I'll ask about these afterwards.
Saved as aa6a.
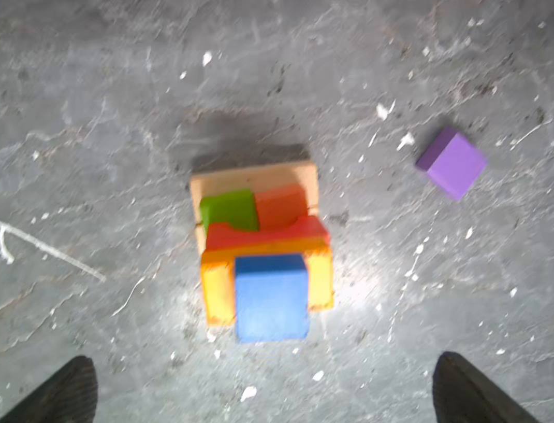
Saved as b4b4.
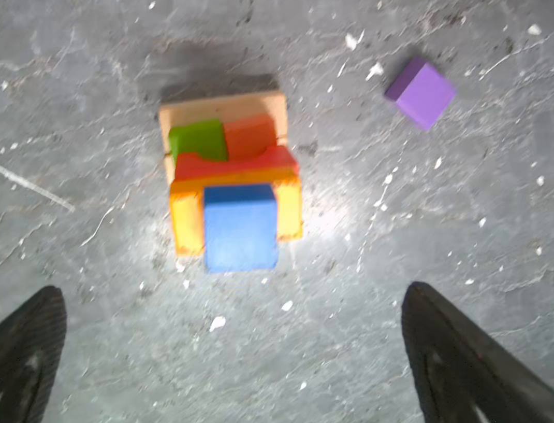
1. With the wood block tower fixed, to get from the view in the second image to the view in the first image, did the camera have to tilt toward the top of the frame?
Yes.
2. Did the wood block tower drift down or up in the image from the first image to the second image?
Up.
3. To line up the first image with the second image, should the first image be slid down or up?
Up.
